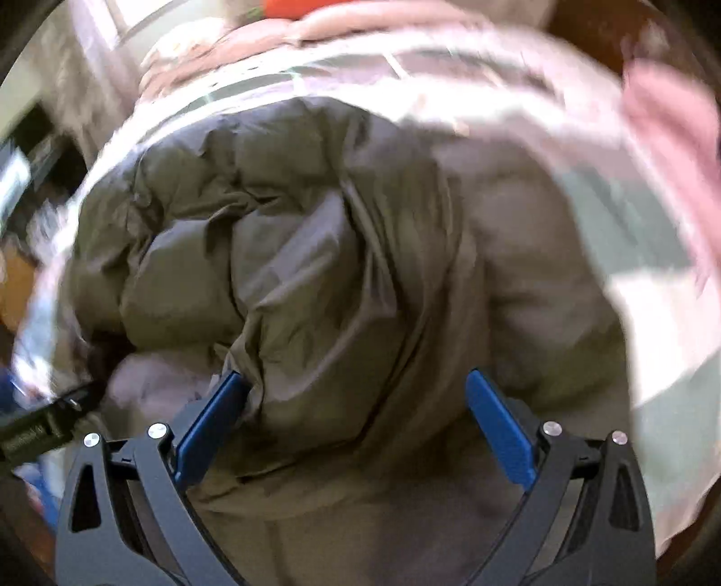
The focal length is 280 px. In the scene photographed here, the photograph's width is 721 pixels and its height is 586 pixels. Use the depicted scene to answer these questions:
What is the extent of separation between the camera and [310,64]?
0.513m

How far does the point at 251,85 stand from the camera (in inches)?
19.92

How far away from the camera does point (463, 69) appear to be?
16.41 inches

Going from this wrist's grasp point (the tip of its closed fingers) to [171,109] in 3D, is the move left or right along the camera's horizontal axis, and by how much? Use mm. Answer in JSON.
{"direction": "left", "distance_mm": 579}

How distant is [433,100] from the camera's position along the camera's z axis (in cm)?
35.7

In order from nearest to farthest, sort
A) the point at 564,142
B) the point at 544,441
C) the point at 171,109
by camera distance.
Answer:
the point at 544,441 → the point at 564,142 → the point at 171,109

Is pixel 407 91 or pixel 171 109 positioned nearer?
pixel 407 91

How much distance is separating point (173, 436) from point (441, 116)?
0.447 metres

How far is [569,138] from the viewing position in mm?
297

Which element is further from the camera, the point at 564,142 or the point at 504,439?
the point at 564,142

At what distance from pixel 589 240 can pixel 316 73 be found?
610 millimetres

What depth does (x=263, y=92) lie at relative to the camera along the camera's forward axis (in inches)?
18.32

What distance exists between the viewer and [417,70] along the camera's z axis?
1.357 feet

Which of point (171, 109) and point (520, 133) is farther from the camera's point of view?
point (171, 109)

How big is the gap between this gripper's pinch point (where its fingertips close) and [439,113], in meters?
0.391

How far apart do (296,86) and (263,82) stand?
141 mm

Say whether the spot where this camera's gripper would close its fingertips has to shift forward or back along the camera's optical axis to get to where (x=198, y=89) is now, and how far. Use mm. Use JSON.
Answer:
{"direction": "forward", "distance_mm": 482}

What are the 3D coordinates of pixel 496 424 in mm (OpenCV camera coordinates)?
(50, 45, 83)

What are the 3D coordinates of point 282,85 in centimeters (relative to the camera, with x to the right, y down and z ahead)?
(-16.2, -46.3, 46.7)

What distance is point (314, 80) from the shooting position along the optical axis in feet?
1.493

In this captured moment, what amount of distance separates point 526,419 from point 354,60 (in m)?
0.723

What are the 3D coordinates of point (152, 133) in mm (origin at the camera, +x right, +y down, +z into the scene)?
(-569, -455, 518)

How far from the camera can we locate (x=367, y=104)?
0.367m

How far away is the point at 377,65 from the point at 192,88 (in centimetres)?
69.0

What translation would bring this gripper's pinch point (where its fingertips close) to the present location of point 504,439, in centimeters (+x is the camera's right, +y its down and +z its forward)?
(4.9, 1.1, -5.4)

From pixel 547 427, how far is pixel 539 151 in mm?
377

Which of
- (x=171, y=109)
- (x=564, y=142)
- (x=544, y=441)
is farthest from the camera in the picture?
(x=171, y=109)
